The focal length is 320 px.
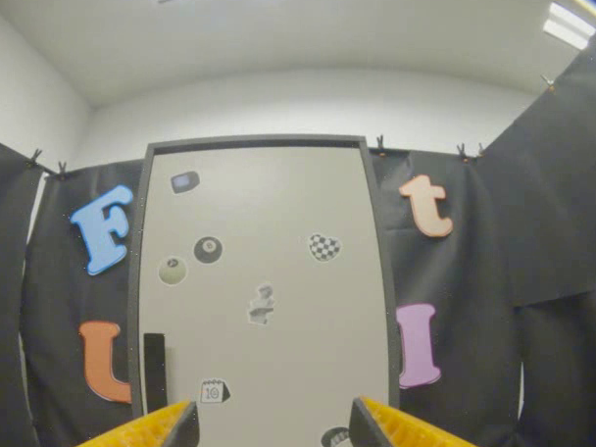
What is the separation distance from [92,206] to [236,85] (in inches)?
59.22

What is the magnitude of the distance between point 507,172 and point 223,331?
1.19 m

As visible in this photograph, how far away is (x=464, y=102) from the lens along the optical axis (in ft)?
6.66

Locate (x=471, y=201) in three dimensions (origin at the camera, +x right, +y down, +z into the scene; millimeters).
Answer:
(682, -133, 1149)

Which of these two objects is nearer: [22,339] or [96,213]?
[22,339]

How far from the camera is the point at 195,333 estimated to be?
395mm

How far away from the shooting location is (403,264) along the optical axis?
103.6 cm

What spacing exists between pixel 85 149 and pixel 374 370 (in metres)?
2.45

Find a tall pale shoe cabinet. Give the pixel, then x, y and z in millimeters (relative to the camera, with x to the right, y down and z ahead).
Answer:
(263, 316), at (-46, 141, 411)

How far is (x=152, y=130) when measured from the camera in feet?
6.47

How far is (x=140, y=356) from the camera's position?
37.5 centimetres

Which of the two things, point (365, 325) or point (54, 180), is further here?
point (54, 180)

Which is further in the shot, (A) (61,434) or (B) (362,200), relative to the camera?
(A) (61,434)

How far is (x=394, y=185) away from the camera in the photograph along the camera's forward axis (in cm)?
117.3

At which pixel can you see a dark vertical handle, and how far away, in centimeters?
(155, 372), 35.8 centimeters

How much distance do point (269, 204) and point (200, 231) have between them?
0.11m

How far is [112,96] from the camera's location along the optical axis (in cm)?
210.0

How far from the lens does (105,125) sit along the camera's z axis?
2.05 m

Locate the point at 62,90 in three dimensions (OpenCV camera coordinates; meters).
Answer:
(-1.644, -1.271, 1.707)
